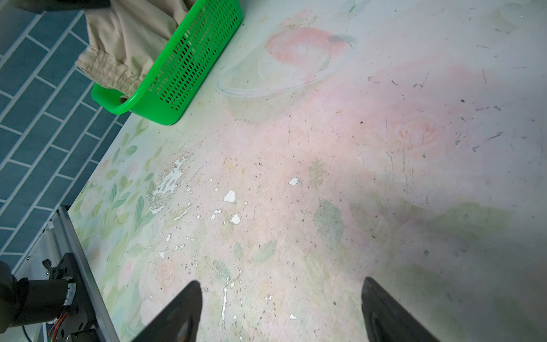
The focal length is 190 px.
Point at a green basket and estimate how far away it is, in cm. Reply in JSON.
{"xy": [160, 100], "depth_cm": 37.4}
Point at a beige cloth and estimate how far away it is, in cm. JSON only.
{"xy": [132, 29], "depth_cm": 33.2}
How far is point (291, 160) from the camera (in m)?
0.259
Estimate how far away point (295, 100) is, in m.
0.294
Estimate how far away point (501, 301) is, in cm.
13.8
